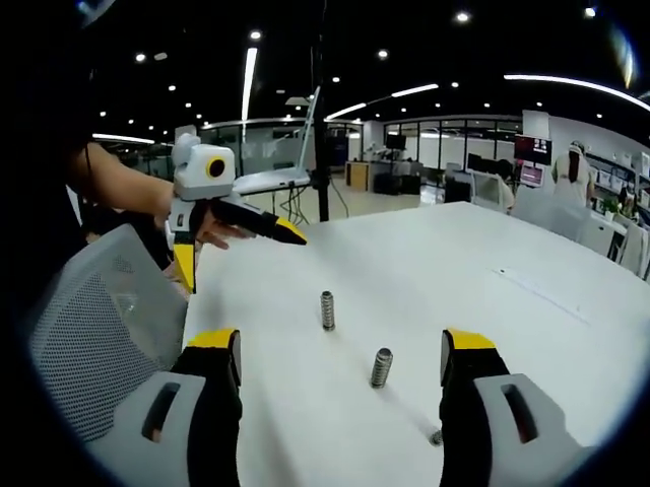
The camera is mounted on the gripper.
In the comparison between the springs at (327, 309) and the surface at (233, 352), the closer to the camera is the surface at (233, 352).
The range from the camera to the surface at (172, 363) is 19.0 cm.
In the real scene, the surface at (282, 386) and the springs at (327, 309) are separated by 11.2 cm, point to point.
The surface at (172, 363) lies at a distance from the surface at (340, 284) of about 30.6 cm.
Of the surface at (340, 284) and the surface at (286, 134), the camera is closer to the surface at (340, 284).
